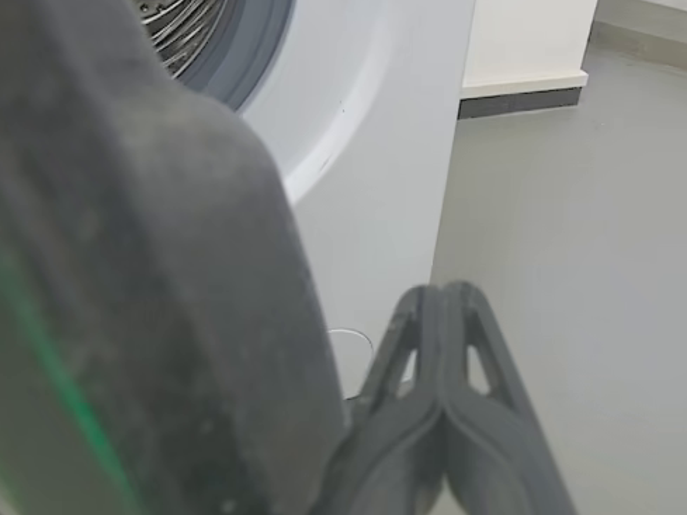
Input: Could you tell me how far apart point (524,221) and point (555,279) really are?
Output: 14.1 cm.
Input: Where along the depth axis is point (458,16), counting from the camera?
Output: 49.2 cm.
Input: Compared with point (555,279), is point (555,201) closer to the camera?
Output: No.
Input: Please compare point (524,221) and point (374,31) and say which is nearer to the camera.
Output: Point (374,31).
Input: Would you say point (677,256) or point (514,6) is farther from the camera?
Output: Point (514,6).
